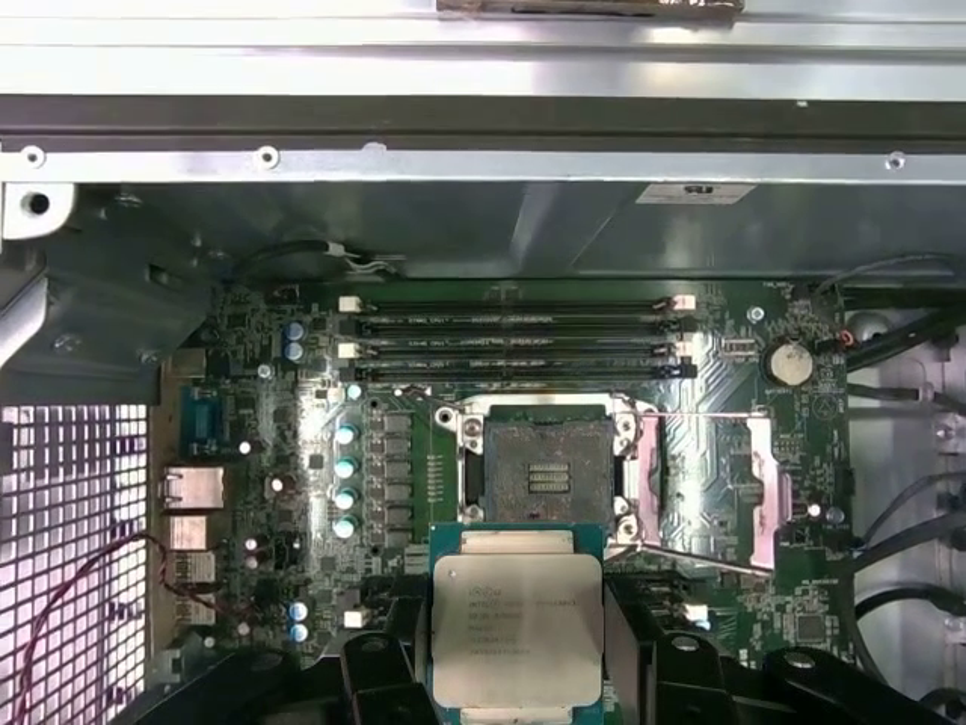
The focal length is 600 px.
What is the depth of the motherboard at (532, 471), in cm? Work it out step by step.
True size ≈ 30.1 cm
Opposite edges: (169, 470), (849, 473)
Size in the image = sqrt((849 - 169)^2 + (473 - 470)^2) = 680 px
Depth = focal length * true size / size in the image = 600 * 30.1 / 680 = 26.6 cm
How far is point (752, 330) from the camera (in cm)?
28.3
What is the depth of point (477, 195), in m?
0.170
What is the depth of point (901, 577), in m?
0.292
